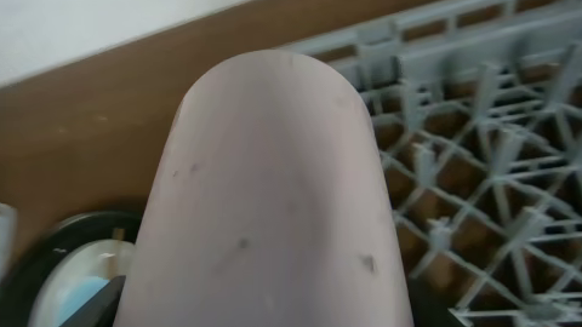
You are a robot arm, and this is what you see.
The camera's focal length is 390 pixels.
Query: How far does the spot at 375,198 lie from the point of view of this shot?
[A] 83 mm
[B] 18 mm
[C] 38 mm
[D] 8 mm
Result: A
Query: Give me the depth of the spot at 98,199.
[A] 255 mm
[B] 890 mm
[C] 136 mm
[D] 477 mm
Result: D
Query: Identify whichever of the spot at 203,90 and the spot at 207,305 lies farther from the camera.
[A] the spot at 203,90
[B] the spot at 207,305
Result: A
